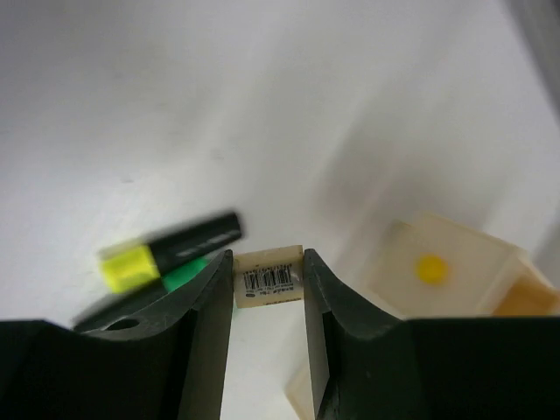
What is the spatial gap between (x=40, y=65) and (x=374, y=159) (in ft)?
0.867

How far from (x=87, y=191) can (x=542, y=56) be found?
499mm

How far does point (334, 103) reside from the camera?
0.947ft

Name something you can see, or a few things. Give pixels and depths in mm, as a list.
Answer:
- barcode label (269, 276): 141 mm
- yellow knob (430, 268): 222 mm

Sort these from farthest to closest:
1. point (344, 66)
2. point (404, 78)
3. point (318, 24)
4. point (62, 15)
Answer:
1. point (404, 78)
2. point (344, 66)
3. point (318, 24)
4. point (62, 15)

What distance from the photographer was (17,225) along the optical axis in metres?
0.212

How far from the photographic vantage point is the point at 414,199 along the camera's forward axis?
371 mm

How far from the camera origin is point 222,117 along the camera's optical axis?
9.81 inches

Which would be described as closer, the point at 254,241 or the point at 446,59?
the point at 254,241

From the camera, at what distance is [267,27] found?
9.58 inches

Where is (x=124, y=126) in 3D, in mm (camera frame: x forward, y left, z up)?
(222, 101, 56)

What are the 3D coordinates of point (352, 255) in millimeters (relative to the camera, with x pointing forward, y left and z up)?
(355, -72, -44)

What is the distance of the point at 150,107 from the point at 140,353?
0.676 feet

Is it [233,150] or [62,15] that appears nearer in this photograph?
[62,15]

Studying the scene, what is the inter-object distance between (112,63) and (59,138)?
0.184 feet

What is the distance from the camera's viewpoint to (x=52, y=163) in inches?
8.27

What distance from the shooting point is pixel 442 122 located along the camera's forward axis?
35.4cm

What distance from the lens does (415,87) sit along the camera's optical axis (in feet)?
1.058
